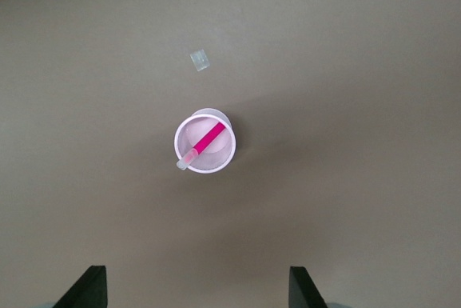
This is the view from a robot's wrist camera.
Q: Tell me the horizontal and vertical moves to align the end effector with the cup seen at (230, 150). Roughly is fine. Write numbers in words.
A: Right by twenty-seven millimetres and up by forty-four millimetres.
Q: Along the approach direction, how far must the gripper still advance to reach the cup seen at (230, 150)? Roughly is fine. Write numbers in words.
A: Three hundred seven millimetres.
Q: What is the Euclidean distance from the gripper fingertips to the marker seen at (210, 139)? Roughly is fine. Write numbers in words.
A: Three hundred thirty-four millimetres.
